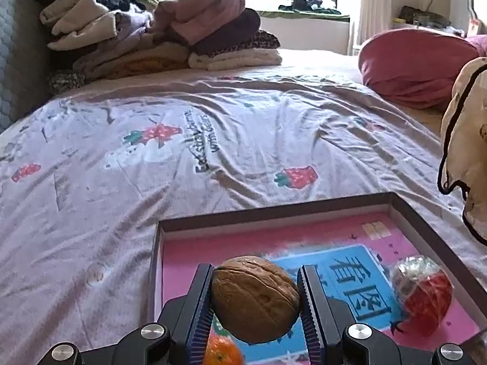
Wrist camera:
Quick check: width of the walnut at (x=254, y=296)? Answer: 1.2 in
